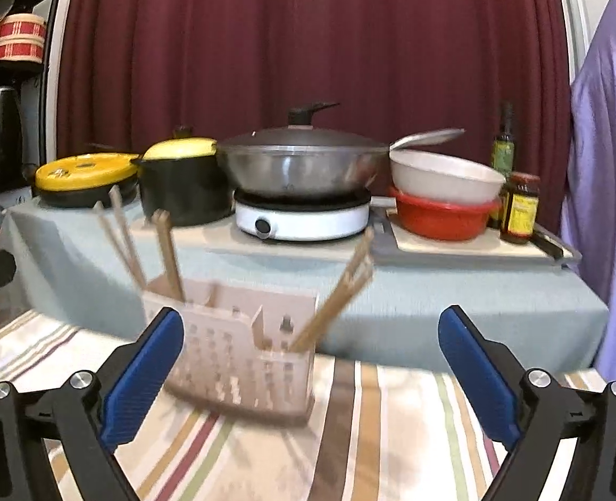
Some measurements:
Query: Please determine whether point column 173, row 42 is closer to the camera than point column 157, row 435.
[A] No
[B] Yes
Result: A
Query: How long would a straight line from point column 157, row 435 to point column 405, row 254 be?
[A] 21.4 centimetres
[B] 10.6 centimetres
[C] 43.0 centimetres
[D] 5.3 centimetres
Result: C
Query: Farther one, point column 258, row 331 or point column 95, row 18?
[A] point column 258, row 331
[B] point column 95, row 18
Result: B
